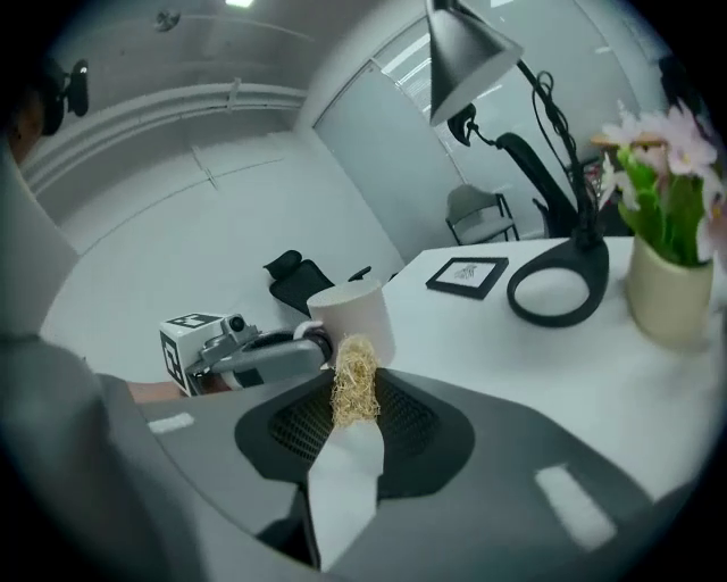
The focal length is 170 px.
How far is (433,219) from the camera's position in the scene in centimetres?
176.5

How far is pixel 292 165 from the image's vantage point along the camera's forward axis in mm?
1627

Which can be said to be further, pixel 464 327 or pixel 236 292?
pixel 236 292

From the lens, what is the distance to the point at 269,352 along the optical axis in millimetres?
113

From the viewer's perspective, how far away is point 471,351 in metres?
0.202

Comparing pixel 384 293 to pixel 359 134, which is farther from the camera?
pixel 359 134

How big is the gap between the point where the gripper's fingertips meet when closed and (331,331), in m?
0.049

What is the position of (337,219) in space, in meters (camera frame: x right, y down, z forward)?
(-0.256, -0.734, 1.837)

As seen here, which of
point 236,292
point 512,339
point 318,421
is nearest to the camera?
point 318,421

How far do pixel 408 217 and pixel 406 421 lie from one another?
2108 millimetres

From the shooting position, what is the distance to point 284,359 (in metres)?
0.110

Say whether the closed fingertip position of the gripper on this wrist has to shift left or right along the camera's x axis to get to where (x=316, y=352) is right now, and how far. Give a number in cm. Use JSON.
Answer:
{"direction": "left", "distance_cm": 2.5}

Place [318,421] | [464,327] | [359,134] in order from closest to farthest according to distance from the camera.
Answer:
[318,421]
[464,327]
[359,134]

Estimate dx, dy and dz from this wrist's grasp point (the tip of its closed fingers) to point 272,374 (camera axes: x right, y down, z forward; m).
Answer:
(-0.059, 0.012, 0.004)

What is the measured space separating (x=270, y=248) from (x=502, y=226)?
1.893 meters

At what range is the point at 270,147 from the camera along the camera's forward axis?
151.2cm

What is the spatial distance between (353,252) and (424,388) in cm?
187.8

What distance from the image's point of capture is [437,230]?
180.2 cm

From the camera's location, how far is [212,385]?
0.112 m

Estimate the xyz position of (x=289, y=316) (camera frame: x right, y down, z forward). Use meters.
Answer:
(-0.608, 0.261, 1.380)

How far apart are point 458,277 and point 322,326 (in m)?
0.311

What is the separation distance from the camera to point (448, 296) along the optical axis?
1.080 feet

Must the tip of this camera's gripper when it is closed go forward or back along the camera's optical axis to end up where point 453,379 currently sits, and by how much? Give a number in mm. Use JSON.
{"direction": "forward", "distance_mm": 82}

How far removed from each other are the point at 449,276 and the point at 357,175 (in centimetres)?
205.2

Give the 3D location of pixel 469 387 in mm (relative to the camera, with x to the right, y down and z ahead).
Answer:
(129, 120, 167)

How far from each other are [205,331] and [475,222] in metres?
1.918

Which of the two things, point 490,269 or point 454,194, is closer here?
point 490,269
